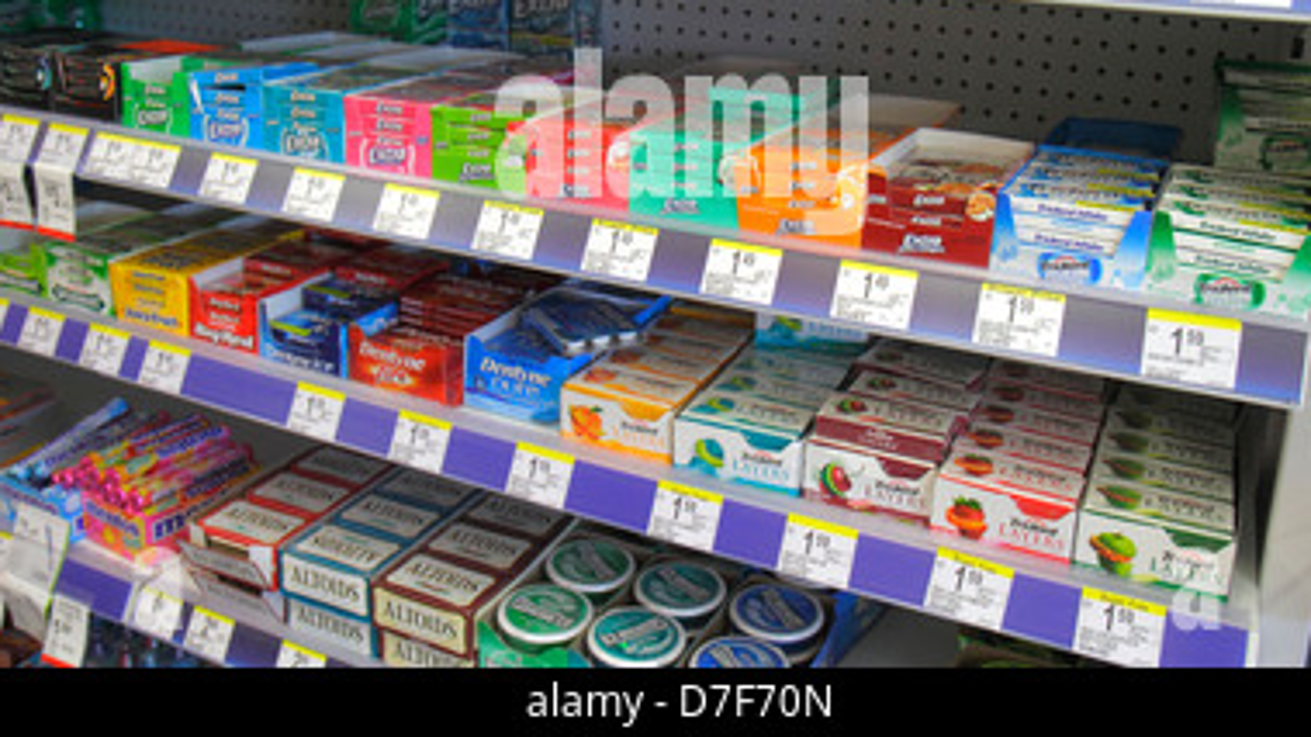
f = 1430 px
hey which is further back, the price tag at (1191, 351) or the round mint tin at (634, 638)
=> round mint tin
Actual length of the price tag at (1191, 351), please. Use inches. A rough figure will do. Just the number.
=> 2
